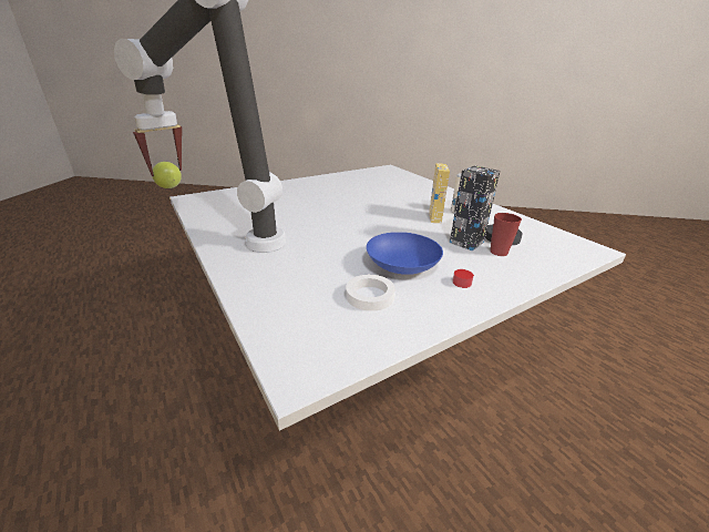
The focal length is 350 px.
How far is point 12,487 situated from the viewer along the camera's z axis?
1.044 m

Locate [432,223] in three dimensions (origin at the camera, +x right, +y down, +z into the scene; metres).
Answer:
(0.259, -0.142, 1.174)

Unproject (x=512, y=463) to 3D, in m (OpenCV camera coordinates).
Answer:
(0.506, 0.634, 1.134)

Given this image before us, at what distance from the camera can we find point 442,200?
44.62 inches

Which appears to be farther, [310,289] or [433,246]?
[433,246]

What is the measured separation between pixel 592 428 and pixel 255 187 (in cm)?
138.3

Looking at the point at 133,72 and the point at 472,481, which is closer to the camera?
the point at 133,72

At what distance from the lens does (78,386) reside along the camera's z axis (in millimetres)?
1365

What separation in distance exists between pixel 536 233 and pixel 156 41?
114.3 cm

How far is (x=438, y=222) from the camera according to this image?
46.16 inches

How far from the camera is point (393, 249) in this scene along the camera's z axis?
0.980m

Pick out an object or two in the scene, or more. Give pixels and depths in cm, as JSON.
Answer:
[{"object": "bowl", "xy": [404, 252], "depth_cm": 97.7}, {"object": "box", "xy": [439, 193], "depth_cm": 112.4}]

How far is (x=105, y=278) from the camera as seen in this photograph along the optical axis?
2.022 meters

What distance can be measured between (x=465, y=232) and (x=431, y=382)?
699mm

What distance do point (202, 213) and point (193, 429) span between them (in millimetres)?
743

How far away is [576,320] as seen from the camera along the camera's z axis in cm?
177.5

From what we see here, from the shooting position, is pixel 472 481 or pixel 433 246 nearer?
pixel 433 246

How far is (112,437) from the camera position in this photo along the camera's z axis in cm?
118.6
